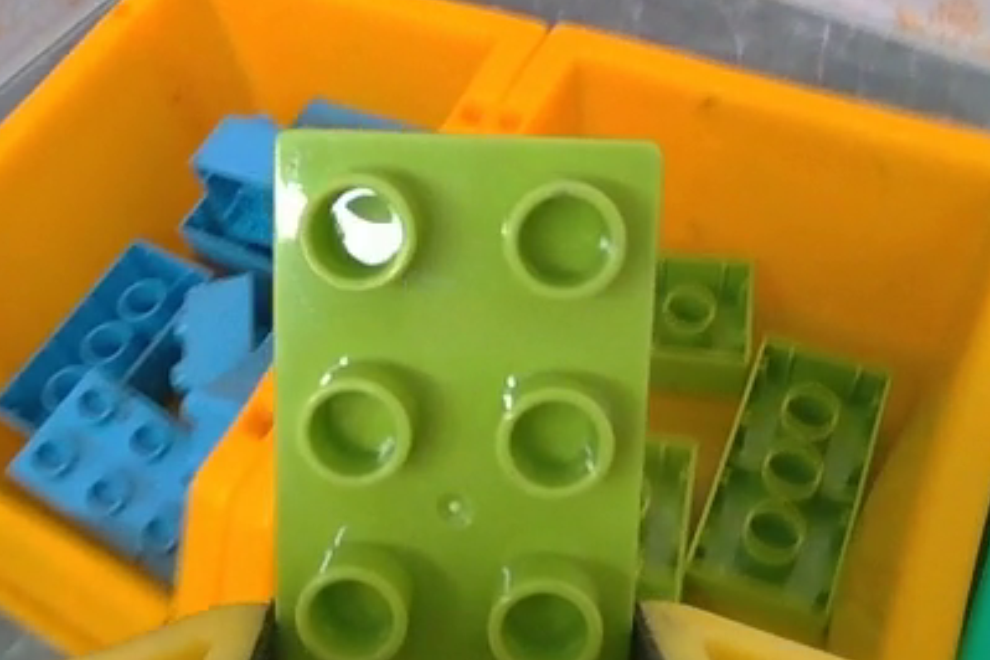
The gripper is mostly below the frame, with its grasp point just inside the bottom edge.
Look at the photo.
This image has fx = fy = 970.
Input: From fingertips to the lime green brick @ (465, 279), what's the distance in cm?
Output: 3.7 cm
